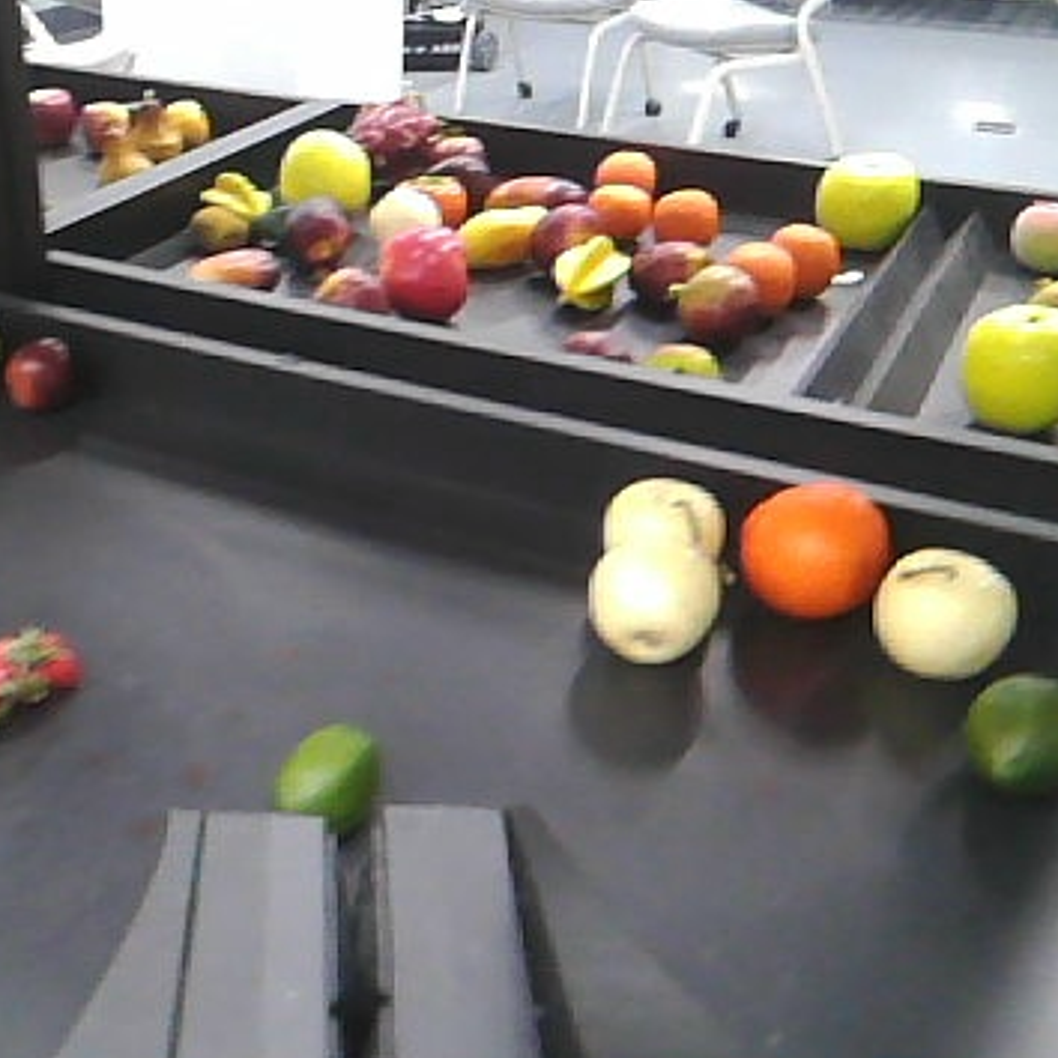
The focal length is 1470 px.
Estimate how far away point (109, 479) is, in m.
1.19
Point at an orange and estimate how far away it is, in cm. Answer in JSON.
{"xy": [814, 542], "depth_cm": 96.0}
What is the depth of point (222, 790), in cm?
83.8
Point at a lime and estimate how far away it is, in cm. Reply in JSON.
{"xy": [1026, 721], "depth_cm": 81.7}
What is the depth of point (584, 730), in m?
0.89
